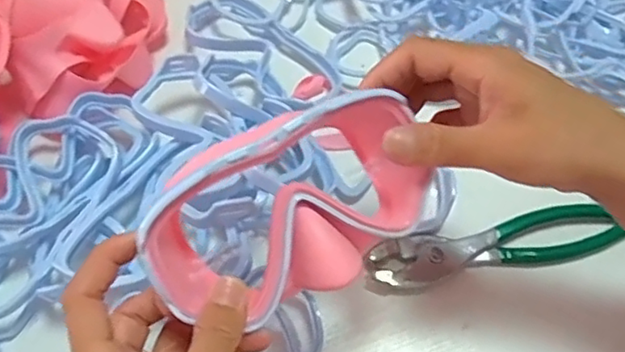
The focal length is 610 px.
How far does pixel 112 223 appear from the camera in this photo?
1.418 ft

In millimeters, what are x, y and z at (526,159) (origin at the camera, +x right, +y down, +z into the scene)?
(99, -8, 283)

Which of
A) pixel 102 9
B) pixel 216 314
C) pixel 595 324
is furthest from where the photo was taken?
pixel 102 9

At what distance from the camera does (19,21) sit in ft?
1.495

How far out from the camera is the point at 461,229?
455 millimetres

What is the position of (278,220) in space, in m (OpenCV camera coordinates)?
(-0.016, 0.021, 0.292)

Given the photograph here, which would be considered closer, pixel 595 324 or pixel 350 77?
pixel 595 324

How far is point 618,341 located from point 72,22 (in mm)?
460

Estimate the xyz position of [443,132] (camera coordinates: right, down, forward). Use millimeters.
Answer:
(62, -21, 289)

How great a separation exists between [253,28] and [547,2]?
0.853ft

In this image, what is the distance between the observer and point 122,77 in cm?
50.5

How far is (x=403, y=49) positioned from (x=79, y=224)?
25.7cm

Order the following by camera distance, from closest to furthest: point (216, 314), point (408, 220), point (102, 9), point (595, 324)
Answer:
point (216, 314) < point (408, 220) < point (595, 324) < point (102, 9)

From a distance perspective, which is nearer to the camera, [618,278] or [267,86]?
[618,278]

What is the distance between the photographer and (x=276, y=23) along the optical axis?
53.7 centimetres

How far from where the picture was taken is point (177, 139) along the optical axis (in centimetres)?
45.7

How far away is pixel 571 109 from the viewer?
28.7 cm

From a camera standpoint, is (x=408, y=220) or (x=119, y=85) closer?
(x=408, y=220)

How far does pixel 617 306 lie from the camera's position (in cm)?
42.8

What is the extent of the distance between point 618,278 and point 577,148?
195 millimetres

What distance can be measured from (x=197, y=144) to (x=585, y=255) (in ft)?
0.961

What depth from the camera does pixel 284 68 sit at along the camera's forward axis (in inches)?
21.39

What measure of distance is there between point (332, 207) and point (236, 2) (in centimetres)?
31.5
